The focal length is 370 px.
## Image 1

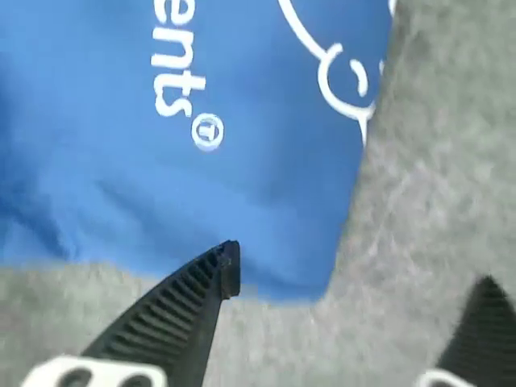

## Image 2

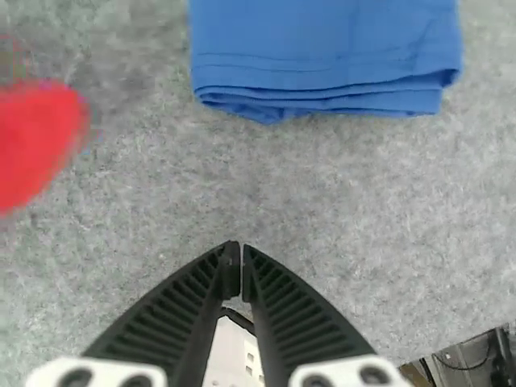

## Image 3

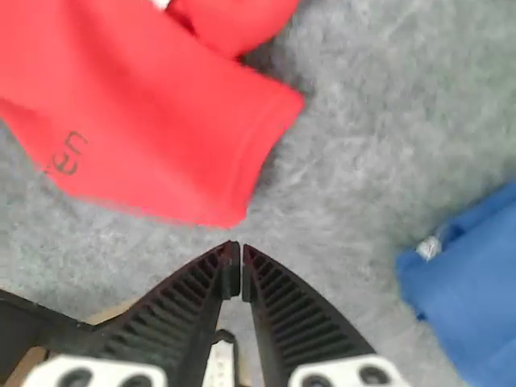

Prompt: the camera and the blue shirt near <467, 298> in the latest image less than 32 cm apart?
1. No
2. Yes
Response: 2

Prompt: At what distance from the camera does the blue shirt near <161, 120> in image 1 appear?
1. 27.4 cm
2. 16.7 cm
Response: 2

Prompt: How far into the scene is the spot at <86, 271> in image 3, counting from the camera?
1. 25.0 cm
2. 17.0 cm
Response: 1

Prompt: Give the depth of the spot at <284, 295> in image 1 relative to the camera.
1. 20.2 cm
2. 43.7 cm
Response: 1

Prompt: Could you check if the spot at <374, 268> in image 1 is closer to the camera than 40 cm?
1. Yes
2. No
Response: 1

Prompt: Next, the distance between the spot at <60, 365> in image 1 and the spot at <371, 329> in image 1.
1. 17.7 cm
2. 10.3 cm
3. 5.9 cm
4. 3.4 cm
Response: 1

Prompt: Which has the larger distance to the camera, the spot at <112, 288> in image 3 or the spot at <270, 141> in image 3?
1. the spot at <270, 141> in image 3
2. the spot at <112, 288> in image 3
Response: 2

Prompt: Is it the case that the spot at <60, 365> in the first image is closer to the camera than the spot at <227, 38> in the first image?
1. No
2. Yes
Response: 2

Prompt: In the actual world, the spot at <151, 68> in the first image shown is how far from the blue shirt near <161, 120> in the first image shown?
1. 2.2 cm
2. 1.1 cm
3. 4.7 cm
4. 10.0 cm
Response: 1

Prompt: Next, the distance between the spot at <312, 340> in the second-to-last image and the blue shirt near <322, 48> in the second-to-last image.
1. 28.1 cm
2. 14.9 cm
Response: 2

